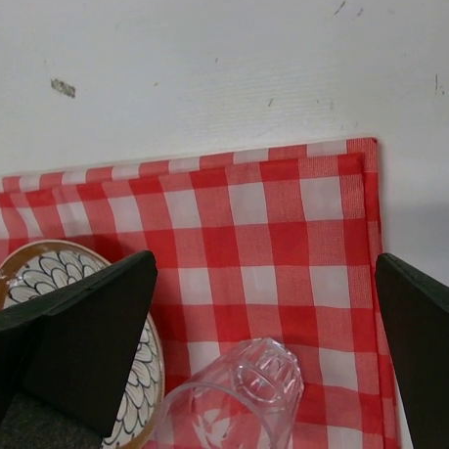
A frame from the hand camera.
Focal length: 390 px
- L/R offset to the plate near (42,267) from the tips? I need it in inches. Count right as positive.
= -8.5
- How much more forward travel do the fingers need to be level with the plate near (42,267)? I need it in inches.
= 4.1
